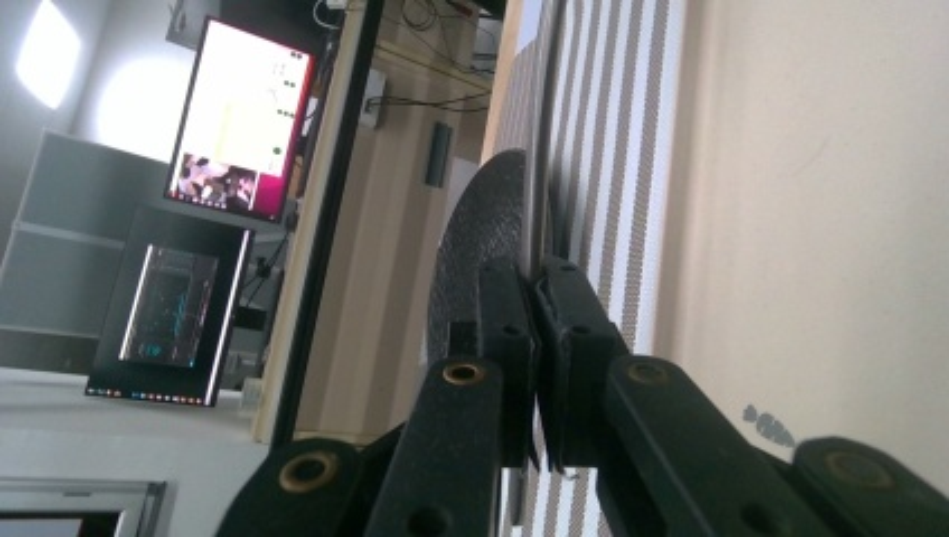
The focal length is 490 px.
Which direction of camera yaw, right or left, would bring the beige tray at (831, 224) closer to the middle of the image?
Answer:
Right
If an object at the centre and the beige tray at (831, 224) were listed from right to left, would the beige tray at (831, 224) be listed before or after the centre object?
Answer:
Before
Of the left or right border of the picture, which does the lit monitor sit nearer to?
Answer:
Left
Drag the lit monitor horizontally toward the nearest side edge of the frame. Which of its sides is at the back, left or right?
Answer:
Right
